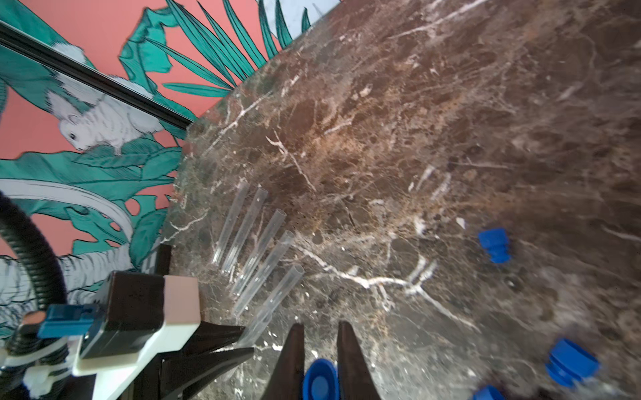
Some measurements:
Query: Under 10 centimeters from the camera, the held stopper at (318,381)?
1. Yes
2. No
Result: 1
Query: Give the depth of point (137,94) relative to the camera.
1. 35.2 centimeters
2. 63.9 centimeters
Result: 2
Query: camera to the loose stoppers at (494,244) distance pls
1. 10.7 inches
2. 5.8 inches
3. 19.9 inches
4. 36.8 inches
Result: 2
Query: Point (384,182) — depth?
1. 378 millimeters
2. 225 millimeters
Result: 2
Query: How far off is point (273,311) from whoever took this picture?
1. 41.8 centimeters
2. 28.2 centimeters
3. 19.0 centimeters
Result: 2
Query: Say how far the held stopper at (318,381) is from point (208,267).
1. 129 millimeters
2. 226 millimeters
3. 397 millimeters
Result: 3
